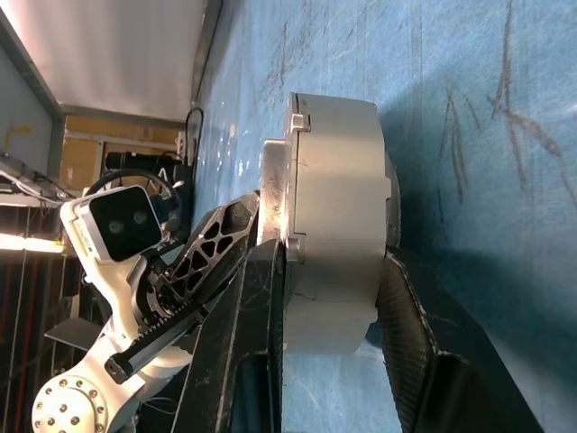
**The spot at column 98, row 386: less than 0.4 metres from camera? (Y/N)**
Y

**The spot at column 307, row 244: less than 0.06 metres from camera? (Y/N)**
N

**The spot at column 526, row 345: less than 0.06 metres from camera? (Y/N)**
N

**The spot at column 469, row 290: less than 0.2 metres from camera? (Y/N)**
Y

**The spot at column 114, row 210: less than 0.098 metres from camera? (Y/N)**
N

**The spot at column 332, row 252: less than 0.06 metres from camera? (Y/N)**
N

